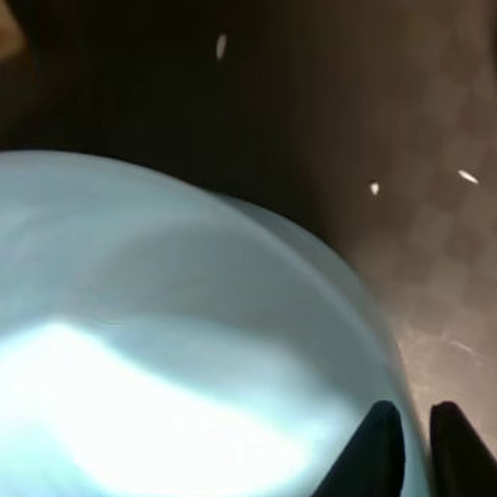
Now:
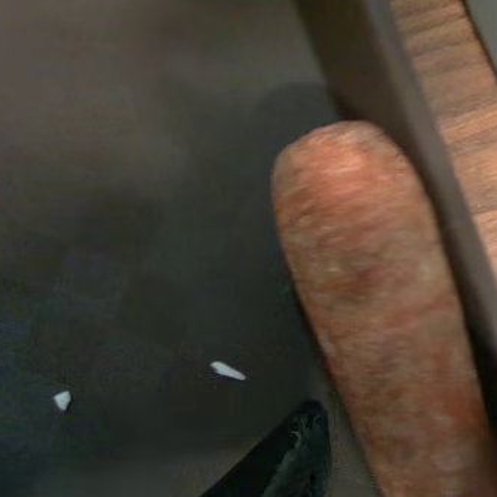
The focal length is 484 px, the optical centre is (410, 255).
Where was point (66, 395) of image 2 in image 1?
[377, 184]
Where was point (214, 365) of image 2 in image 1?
[460, 172]
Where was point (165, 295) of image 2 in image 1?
[433, 125]
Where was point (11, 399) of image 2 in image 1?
[348, 185]
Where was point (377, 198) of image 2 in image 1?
out of view
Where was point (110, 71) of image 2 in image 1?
out of view
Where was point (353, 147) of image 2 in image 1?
out of view
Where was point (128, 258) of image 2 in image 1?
[413, 99]
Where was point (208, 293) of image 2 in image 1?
[458, 125]
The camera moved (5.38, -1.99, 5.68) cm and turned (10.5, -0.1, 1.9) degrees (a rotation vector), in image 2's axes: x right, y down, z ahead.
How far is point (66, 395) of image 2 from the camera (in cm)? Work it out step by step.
Same point in image 1: (377, 184)
Lens distortion: too large to triangulate
Estimated depth ~ 8.8 cm
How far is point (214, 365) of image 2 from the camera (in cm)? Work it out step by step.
Same point in image 1: (460, 172)
Lens distortion: small
Without the rotation = (460, 172) rotated by (-10.5, 0.1, -1.9) degrees = (459, 260)
Disparity in x = 459 - 214 = 245 px
Pixels from centre = 459 - 410 = 49 px
Depth = (focal length * move right - pixels from centre * move ahead) / disparity = (484 * 5.38 - 49 * 5.68) / 245 = (2603.92 - 278.32) / 245 = 2325.6 / 245 = 9.5 cm
